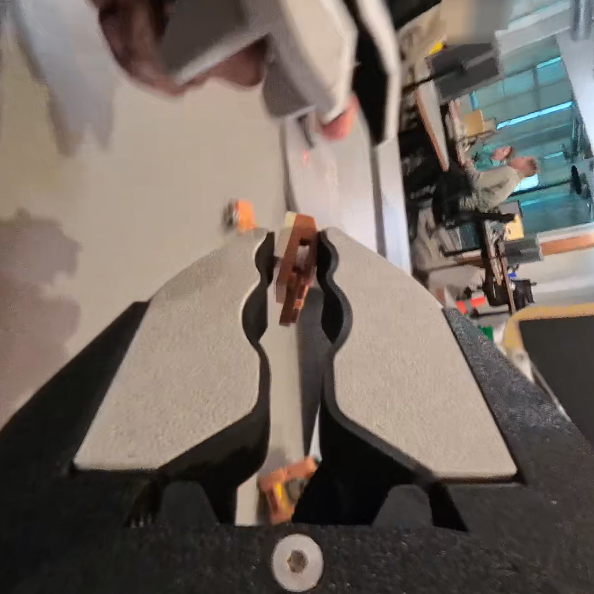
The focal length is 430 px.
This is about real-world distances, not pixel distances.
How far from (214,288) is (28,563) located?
0.189 ft

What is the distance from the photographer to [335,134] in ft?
0.56

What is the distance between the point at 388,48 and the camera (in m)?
0.14

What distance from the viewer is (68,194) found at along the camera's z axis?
0.680ft

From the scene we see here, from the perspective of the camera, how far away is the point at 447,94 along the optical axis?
1.96 m

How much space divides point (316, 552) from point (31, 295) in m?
0.18

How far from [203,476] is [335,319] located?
45 mm

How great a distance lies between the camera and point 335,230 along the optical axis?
0.12m

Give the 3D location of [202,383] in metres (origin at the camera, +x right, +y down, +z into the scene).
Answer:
(-0.016, 0.015, 0.078)

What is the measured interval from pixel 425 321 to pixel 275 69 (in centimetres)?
13.3

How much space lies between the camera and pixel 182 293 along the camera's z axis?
3.89 inches

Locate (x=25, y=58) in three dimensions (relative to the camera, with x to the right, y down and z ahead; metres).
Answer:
(-0.128, -0.114, 0.197)

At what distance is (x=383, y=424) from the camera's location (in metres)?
0.07

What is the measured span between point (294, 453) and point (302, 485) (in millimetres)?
47

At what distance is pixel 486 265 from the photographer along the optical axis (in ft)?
14.02

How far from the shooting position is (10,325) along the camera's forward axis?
178mm

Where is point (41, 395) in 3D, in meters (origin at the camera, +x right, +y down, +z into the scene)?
(-0.043, 0.016, 0.075)
